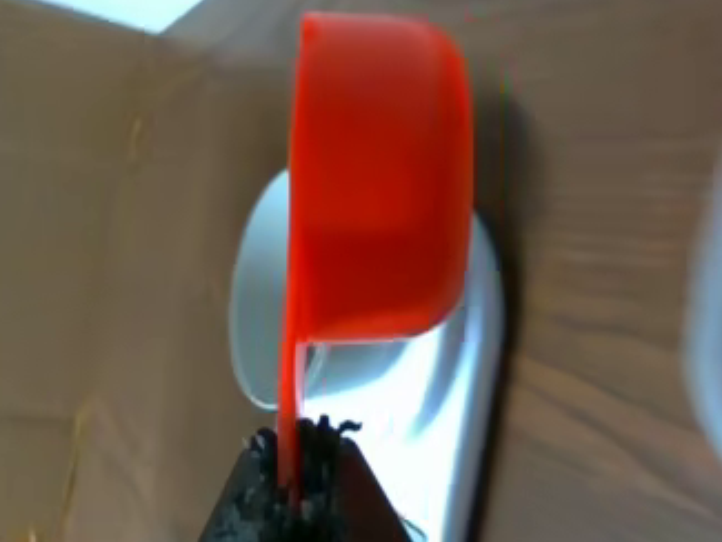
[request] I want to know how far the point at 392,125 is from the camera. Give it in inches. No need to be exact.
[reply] Maybe 4 in.
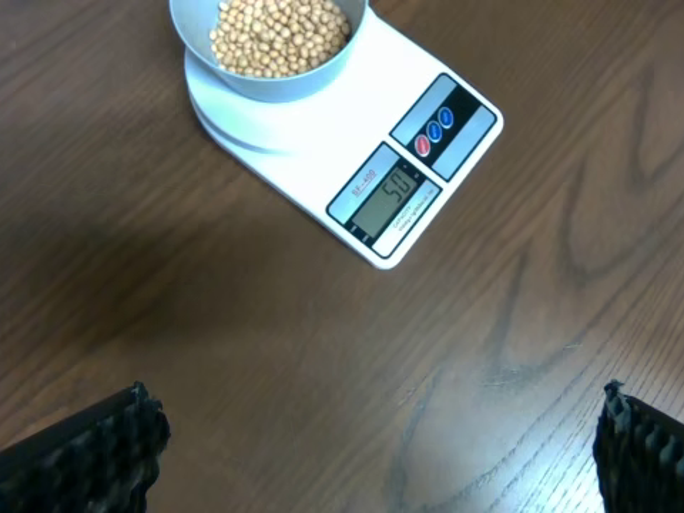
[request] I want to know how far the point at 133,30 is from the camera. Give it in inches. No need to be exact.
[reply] Maybe 15 in.
